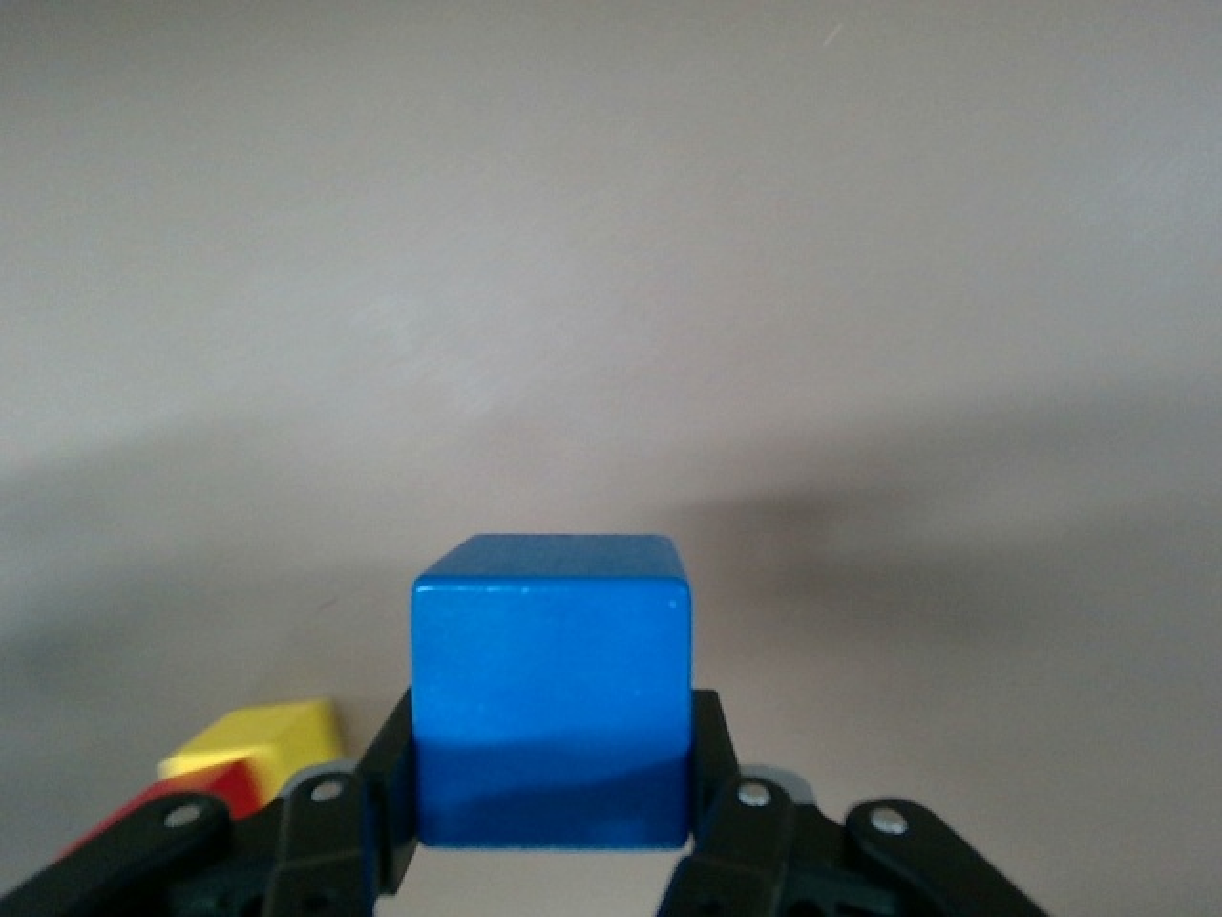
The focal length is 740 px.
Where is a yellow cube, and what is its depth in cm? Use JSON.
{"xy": [277, 740], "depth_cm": 31.3}
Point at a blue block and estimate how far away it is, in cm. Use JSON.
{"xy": [548, 639], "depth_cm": 12.6}
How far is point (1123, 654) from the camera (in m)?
0.311
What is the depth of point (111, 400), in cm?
34.9
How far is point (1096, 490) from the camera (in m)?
0.305
